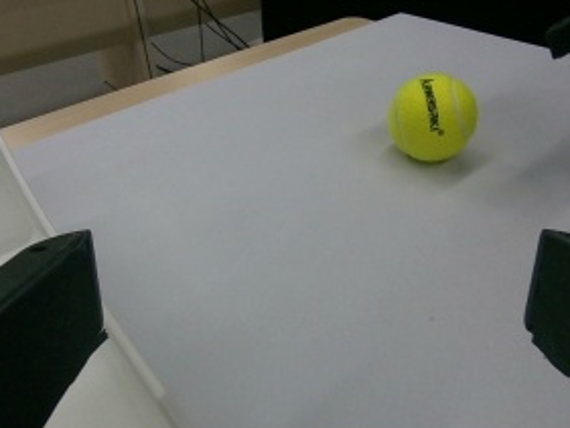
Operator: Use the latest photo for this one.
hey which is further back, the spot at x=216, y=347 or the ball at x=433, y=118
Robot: the ball at x=433, y=118
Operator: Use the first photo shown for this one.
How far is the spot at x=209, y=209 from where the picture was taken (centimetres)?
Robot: 32.1 cm
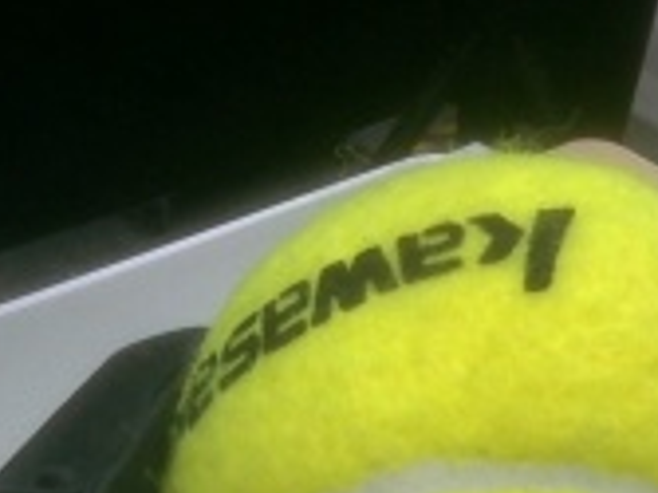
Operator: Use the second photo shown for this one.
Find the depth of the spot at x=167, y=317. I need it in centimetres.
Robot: 24.7 cm
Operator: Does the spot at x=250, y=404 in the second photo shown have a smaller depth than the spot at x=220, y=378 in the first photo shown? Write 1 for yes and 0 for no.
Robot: 1
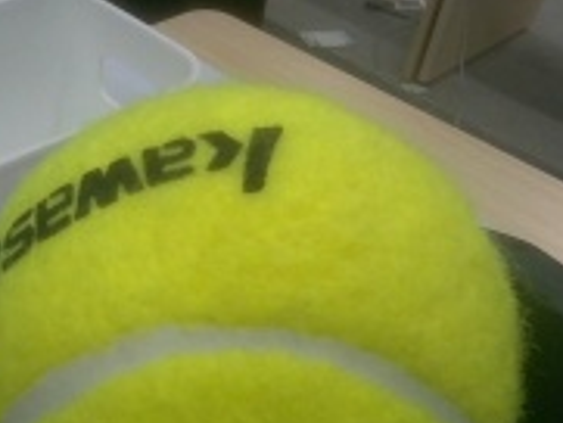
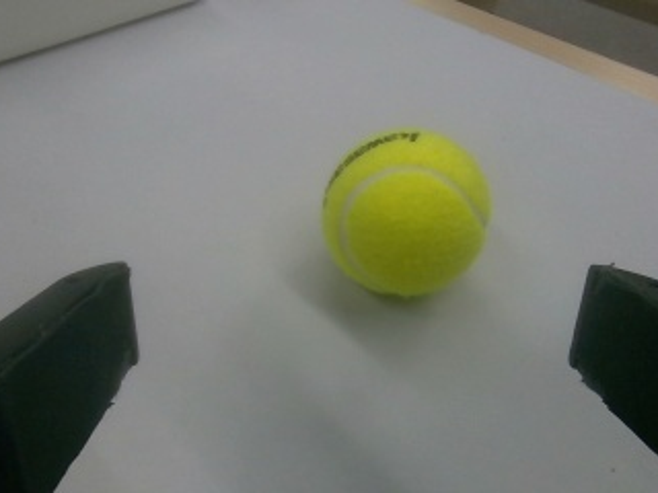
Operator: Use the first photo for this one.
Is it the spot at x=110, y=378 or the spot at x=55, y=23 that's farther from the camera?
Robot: the spot at x=55, y=23
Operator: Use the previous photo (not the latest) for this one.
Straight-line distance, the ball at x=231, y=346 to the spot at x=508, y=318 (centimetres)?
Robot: 3.1 cm
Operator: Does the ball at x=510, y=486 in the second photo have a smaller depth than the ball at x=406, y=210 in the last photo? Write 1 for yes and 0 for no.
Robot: 1
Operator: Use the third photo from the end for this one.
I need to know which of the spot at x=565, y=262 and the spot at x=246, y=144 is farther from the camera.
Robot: the spot at x=246, y=144
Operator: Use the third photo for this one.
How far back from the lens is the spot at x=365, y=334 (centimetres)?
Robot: 6.0 cm
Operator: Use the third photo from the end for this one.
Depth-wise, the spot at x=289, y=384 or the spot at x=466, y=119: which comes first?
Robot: the spot at x=289, y=384
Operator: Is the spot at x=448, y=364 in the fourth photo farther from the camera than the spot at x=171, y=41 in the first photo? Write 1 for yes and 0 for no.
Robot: 0
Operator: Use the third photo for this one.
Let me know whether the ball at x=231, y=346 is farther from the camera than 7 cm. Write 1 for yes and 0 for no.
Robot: 0
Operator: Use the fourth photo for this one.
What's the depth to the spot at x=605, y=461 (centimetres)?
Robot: 16.6 cm
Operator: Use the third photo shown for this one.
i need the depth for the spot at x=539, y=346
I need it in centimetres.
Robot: 8.2 cm
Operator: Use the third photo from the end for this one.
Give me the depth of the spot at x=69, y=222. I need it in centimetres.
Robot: 130.5 cm
